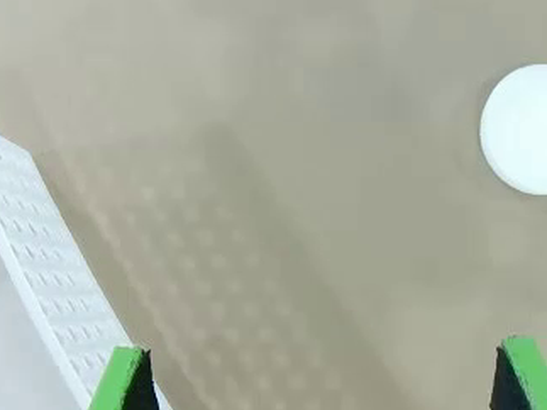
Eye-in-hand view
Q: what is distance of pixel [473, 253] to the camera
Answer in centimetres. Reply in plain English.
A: The z-distance from the camera to pixel [473, 253] is 24.1 cm.
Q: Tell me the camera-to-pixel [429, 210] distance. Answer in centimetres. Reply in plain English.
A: The distance between the lens and pixel [429, 210] is 24.6 cm.
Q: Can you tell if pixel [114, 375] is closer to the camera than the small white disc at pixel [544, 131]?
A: Yes
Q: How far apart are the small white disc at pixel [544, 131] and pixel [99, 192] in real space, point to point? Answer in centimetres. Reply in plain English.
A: A string stretched from the small white disc at pixel [544, 131] to pixel [99, 192] would measure 19.7 cm.
